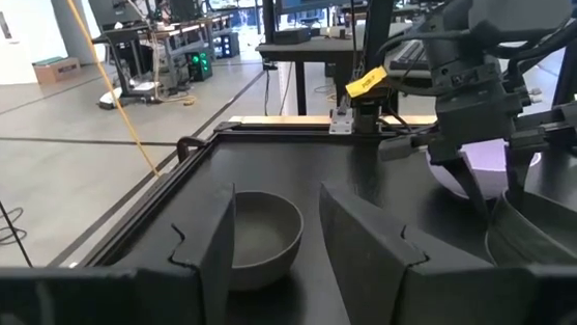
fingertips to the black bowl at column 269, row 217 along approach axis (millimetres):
308
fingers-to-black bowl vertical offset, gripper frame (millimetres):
204 down
